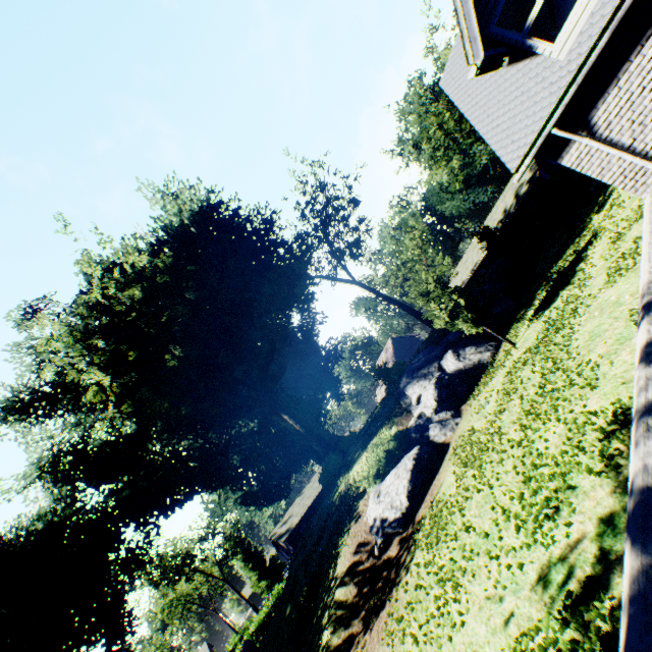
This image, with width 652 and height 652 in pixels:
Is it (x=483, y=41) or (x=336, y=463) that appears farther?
(x=336, y=463)

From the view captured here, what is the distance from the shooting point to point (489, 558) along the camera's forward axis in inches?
222

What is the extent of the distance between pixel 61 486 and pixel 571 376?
33006 mm

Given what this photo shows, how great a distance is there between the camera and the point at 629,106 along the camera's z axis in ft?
21.4

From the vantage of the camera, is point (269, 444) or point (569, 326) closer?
point (569, 326)

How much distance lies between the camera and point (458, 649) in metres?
4.95

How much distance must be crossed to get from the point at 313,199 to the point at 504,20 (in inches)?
952

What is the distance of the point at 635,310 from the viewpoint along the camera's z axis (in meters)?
6.35

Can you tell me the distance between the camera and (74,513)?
26.5 meters

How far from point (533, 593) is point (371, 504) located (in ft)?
30.7

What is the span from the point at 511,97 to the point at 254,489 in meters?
40.6

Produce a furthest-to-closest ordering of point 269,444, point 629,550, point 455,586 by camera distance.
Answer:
point 269,444, point 455,586, point 629,550

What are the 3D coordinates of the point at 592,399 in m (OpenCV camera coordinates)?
(4.78, 1.33, 5.85)

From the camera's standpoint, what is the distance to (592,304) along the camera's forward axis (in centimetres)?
876

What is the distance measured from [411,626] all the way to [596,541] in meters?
4.82

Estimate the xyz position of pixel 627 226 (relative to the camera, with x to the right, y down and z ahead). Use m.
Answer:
(9.08, -3.00, 9.84)

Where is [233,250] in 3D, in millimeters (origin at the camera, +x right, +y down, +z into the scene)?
(-8193, -6744, 28969)

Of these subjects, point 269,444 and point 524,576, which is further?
point 269,444

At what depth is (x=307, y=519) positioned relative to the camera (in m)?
46.5

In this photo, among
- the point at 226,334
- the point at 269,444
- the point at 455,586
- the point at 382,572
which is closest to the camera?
the point at 455,586

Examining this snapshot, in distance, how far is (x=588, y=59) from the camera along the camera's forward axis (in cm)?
636

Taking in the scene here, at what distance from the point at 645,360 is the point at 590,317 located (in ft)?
18.7

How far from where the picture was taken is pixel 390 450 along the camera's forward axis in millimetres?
14523
